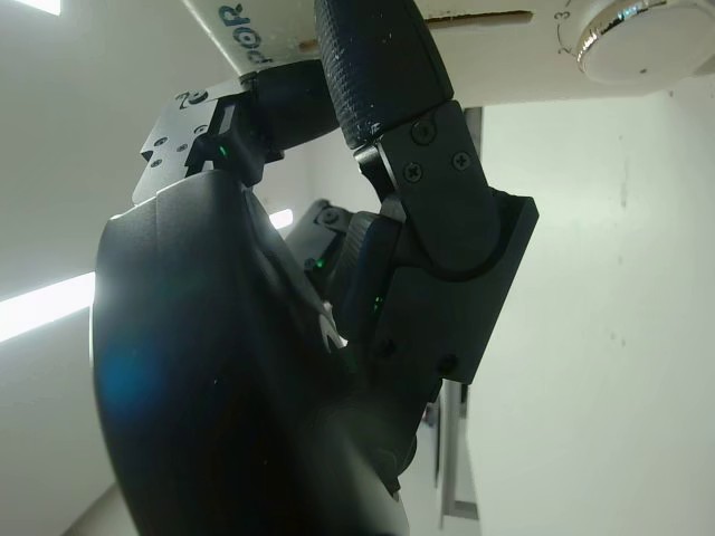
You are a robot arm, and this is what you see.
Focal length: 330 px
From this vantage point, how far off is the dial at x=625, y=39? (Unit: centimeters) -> around 8.4 centimeters
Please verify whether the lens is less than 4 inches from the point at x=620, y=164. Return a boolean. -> false
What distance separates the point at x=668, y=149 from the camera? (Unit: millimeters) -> around 140 millimeters
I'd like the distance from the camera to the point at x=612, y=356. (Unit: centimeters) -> around 18.8 centimeters
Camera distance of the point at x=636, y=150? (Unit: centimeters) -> around 16.3 centimeters
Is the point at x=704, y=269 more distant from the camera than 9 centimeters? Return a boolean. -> true
